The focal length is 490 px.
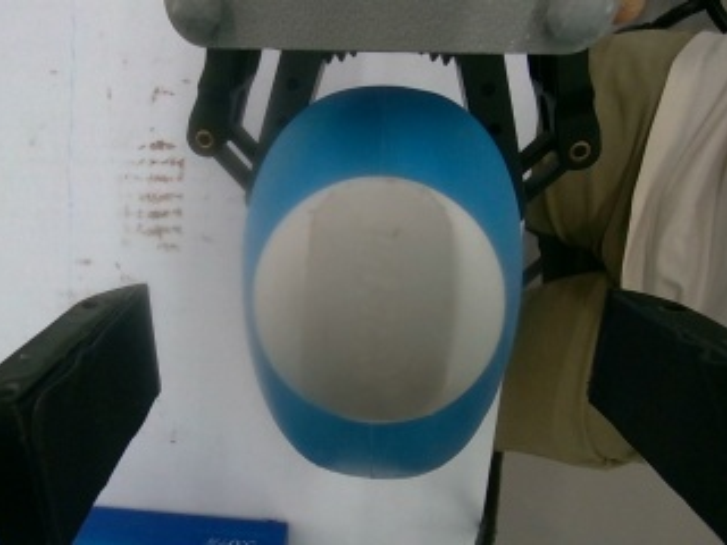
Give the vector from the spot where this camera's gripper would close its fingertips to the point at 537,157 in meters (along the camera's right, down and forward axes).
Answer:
(0.047, -0.038, 0.026)

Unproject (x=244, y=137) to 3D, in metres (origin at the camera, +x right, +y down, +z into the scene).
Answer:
(-0.035, -0.039, 0.140)

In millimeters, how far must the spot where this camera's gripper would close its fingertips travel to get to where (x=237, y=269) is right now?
227

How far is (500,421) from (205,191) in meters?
0.336

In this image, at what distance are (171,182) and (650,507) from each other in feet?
3.844

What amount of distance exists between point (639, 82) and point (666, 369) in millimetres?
381

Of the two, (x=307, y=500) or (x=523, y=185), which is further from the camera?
(x=307, y=500)

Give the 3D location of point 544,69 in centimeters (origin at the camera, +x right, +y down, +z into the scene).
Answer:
(4.0, -4.6, 11.5)

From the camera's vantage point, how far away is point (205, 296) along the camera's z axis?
32.5 centimetres

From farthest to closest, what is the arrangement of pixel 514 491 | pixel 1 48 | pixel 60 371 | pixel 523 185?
pixel 514 491
pixel 1 48
pixel 523 185
pixel 60 371

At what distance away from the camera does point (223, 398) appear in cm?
33.4

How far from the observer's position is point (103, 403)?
0.243 feet

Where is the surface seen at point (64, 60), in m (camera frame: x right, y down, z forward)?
(-0.194, -0.138, 0.302)

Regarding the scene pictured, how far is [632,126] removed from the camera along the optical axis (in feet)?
1.289

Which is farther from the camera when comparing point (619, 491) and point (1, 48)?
point (619, 491)

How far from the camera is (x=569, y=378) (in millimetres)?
441

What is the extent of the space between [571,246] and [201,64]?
1.245 feet

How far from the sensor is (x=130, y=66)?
0.998 feet

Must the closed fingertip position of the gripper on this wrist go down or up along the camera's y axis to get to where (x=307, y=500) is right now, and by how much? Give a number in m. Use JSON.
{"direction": "down", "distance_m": 0.155}

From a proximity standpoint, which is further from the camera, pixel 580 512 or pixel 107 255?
pixel 580 512

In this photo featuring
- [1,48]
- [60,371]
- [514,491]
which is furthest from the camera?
[514,491]

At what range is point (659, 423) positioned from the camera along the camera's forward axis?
0.274 ft

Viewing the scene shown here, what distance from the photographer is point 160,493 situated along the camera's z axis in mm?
341

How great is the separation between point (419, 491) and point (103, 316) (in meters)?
0.318

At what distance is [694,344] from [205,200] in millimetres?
291

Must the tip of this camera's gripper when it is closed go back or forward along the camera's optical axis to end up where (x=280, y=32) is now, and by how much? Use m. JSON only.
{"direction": "back", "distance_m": 0.022}

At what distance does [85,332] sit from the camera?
7.2 cm
